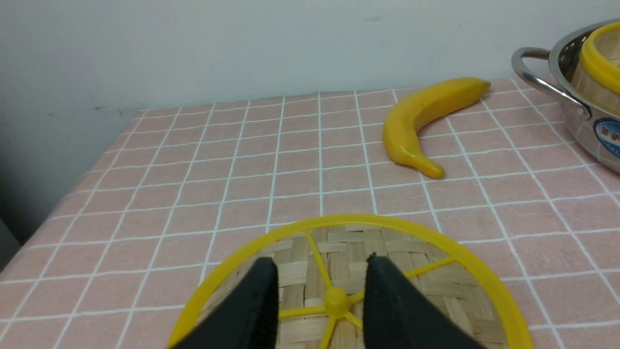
**Find the distance between the spot at pixel column 125, row 212 and the camera.
A) 69.3 inches
B) 33.5 inches
C) 7.8 inches
D) 16.2 inches**
D

**From where this photo was taken, how far away is the spot at pixel column 120, row 191?
A) 17.3 inches
B) 25.6 inches**
A

**Find the distance between the spot at pixel column 587, row 282 and the camera.
A) 34.5 inches
B) 59.8 inches
C) 11.5 inches
D) 19.9 inches**
C

**Taking depth into account, what's the distance between the spot at pixel column 587, row 282 and the spot at pixel column 428, row 196?
A) 8.8 inches
B) 14.7 inches
C) 5.2 inches
D) 24.7 inches**
C

**Please give distance of the spot at pixel column 120, row 191 from the spot at pixel column 381, row 185.
A) 5.7 inches
B) 3.2 inches
C) 10.2 inches**
C

**How much farther into the scene does the spot at pixel column 332, row 90 lie than the spot at pixel column 428, row 196?
A) 4.0 inches
B) 7.7 inches
C) 15.0 inches
D) 29.1 inches**
B

